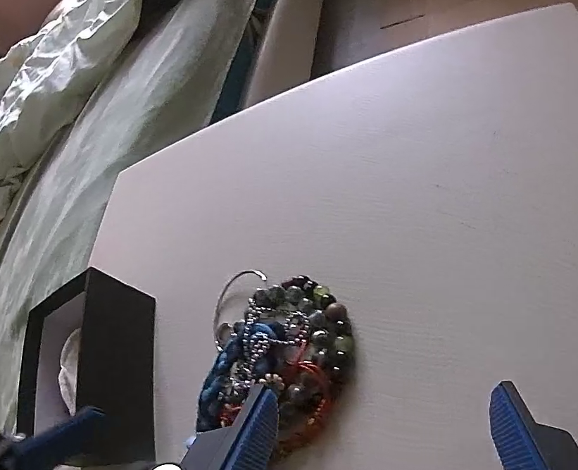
What's the straight distance from the spot at <373, 280> over to the spot at <308, 144>? In cm, please. Number only.
Answer: 11.6
Estimate the camera's range to the spot at <259, 274>. In cm, please. Number only.
Answer: 25.0
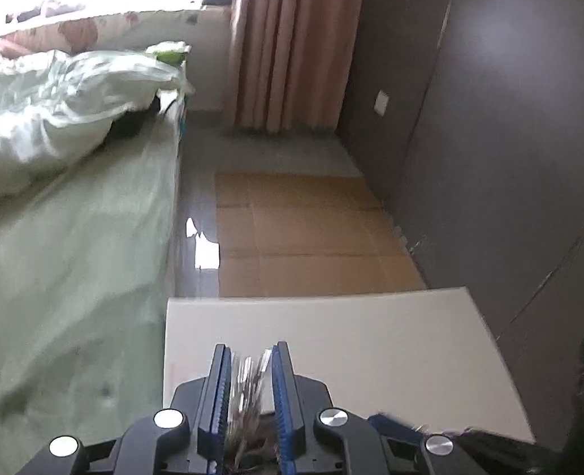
What's the straight distance from the spot at <237, 33> over to the spot at <191, 352>? In cm, please. Number only.
Answer: 146.4
Estimate the camera's range to the spot at <495, 79>. In cm, please. Number only.
Answer: 78.1
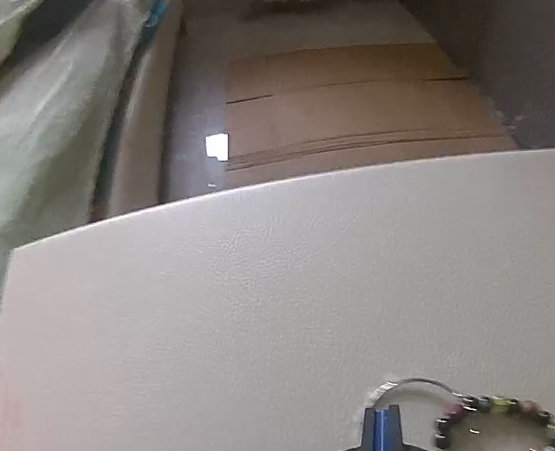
What's the straight distance from the spot at <207, 55> over to the spot at <547, 167>? In cm, please. Number only.
Answer: 126.9
Estimate the camera's range to the spot at <36, 361>. In cm, please. Number only.
Answer: 20.4
